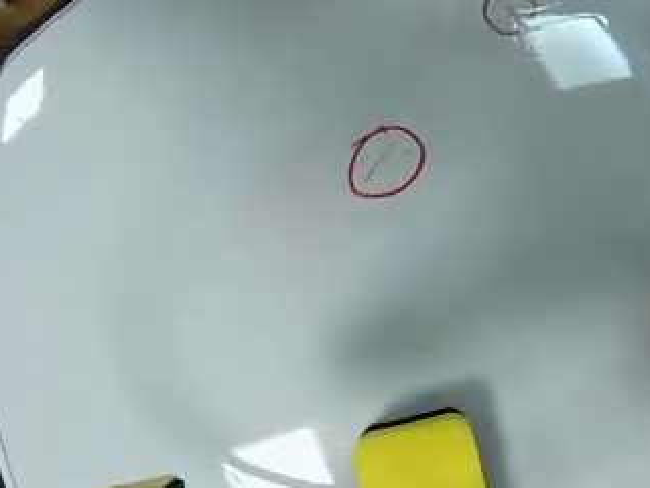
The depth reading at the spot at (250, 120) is 9.1 inches.
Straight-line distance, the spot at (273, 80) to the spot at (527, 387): 8.3 inches.
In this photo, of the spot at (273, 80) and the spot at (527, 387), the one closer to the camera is the spot at (527, 387).
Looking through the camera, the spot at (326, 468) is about 7.1 inches away.
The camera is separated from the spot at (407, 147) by 8.1 inches.
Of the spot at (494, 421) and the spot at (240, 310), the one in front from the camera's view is the spot at (494, 421).
